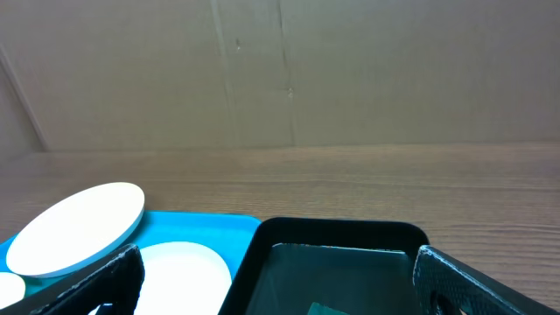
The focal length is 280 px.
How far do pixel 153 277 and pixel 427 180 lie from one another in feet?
1.391

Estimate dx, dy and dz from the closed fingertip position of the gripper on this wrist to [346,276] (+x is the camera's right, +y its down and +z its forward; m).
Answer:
(0.076, 0.096, 0.212)

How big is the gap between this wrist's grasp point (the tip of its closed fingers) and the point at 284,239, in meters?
0.275

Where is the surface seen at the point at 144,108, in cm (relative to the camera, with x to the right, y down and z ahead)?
(-34.2, -12.5, 72.9)

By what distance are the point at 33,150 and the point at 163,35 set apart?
65.6cm

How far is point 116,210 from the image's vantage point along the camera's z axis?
0.473m

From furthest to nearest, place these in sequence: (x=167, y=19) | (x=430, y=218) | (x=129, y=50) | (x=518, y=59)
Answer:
(x=129, y=50) → (x=167, y=19) → (x=518, y=59) → (x=430, y=218)

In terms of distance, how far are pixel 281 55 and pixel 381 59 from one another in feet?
0.641

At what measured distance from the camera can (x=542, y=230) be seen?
332 millimetres

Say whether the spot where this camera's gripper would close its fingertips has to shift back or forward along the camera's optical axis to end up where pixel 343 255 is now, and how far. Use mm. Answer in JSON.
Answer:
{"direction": "forward", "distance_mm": 239}

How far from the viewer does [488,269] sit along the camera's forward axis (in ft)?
0.965

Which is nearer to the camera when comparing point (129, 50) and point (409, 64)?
point (409, 64)

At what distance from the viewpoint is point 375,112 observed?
0.578 m

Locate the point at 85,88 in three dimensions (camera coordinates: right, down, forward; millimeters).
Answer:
(-515, -181, 755)

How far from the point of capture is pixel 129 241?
41.6 centimetres

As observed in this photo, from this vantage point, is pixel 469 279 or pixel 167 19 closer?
pixel 469 279

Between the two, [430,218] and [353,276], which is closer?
[353,276]

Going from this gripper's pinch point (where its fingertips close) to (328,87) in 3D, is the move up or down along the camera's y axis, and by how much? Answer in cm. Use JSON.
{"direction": "up", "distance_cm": 17.5}

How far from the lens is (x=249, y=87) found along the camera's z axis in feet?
2.064

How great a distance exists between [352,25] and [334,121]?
18.8 cm

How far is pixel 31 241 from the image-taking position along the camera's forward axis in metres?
0.415

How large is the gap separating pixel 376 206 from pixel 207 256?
0.810ft

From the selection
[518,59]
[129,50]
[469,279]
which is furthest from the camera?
[129,50]

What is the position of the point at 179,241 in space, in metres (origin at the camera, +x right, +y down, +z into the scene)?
(-0.139, 0.121, 0.404)

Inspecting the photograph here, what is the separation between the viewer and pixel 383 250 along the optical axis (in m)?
0.331

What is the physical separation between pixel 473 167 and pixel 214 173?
0.473 metres

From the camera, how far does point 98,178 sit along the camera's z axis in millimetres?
649
